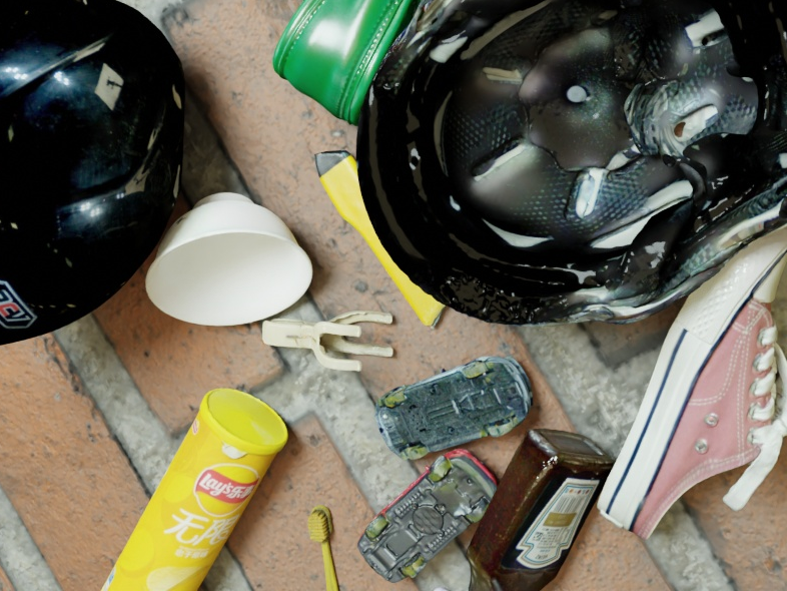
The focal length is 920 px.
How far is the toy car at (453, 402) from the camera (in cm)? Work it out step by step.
Opposite edges: (381, 433), (530, 383)
Physical size across the line of sight ≈ 11.5 cm
Size in pixels = √((530 − 381)² + (433 − 383)²) = 157 px
Distance = focal length × physical size ÷ size in pixels = 920 × 11.5 ÷ 157 = 67.4 cm
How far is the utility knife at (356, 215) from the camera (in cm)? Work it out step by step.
Opposite edges: (325, 151), (431, 327)
Physical size across the line of sight ≈ 15.2 cm
Size in pixels = √((431 − 325)² + (327 − 151)²) = 205 px
Distance = focal length × physical size ÷ size in pixels = 920 × 15.2 ÷ 205 = 68.2 cm
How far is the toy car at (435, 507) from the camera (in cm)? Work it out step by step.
Opposite edges: (372, 568), (483, 464)
Physical size across the line of sight ≈ 11.3 cm
Size in pixels = √((483 − 372)² + (568 − 464)²) = 152 px
Distance = focal length × physical size ÷ size in pixels = 920 × 11.3 ÷ 152 = 68.4 cm
